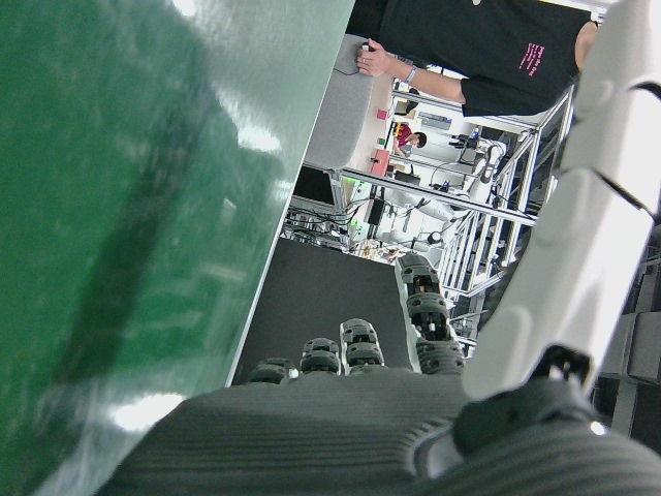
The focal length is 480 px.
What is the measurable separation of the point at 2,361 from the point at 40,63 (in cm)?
5.0

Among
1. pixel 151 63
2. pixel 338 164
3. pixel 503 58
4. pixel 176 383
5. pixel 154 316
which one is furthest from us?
pixel 338 164

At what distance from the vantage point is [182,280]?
0.507 feet

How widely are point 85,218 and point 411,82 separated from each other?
1.630 meters

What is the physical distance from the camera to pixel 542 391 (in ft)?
0.231

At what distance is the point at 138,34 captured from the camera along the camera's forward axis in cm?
9.3

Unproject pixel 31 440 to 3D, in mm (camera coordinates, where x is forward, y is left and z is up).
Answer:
(98, 62, -39)

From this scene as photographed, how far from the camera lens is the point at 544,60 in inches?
59.62

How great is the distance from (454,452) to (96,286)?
0.081 metres

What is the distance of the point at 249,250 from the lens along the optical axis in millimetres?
225

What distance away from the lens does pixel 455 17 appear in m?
1.508

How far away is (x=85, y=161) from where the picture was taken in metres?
0.089

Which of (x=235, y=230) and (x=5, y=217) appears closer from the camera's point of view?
(x=5, y=217)

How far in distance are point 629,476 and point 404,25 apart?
1.670 m

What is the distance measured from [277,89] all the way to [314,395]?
14.0 cm

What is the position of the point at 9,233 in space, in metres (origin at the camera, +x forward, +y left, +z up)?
(0.076, 0.051, 0.003)

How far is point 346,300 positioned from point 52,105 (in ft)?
1.937

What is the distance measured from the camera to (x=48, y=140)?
78 millimetres

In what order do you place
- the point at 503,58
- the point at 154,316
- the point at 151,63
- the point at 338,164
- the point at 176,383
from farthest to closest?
the point at 338,164
the point at 503,58
the point at 176,383
the point at 154,316
the point at 151,63

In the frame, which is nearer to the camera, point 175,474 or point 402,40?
point 175,474

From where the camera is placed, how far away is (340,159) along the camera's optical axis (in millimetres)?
1715

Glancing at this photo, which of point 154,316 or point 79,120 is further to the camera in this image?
point 154,316

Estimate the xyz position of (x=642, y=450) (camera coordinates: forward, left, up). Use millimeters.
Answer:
(65, -42, -27)
